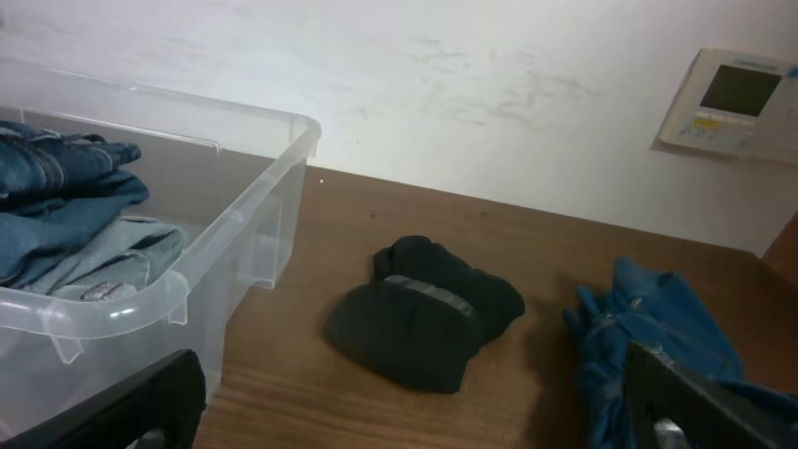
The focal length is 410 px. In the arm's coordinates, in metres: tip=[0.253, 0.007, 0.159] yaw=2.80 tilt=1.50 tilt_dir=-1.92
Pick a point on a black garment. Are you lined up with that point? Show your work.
Black garment: at (405, 328)
Spot straight below the gripper: below the image
Gap right in the image: about 0.031 m
Gap up in the image: about 0.158 m
Image right, in the arm's axes = (cos(yaw), sin(yaw)) = (cos(2.80), sin(2.80)) = (-0.942, 0.335)
Image up, in the arm's axes = (-sin(yaw), cos(yaw)) = (-0.335, -0.942)
Move = gap right * image right + gap up * image up = 0.031 * (-0.942, 0.335) + 0.158 * (-0.335, -0.942) = (-0.082, -0.138) m
Goal = tip + move = (0.253, 0.007) + (-0.082, -0.138) = (0.171, -0.131) m
Length of the move = sqrt((-0.082)^2 + (-0.138)^2) = 0.161 m
Lined up (within 0.02 m)? 0.161 >= 0.02, so no
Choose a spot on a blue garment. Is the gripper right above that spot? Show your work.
Blue garment: at (650, 312)
Spot straight below the gripper: below the image
Gap right in the image: about 0.241 m
Gap up in the image: about 0.200 m
Image right, in the arm's axes = (cos(yaw), sin(yaw)) = (cos(2.80), sin(2.80)) = (-0.942, 0.335)
Image up, in the arm's axes = (-sin(yaw), cos(yaw)) = (-0.335, -0.942)
Move = gap right * image right + gap up * image up = 0.241 * (-0.942, 0.335) + 0.200 * (-0.335, -0.942) = (-0.294, -0.108) m
Goal = tip + move = (0.253, 0.007) + (-0.294, -0.108) = (-0.041, -0.101) m
Length of the move = sqrt((-0.294)^2 + (-0.108)^2) = 0.313 m
Lined up (within 0.02 m)? 0.313 >= 0.02, so no
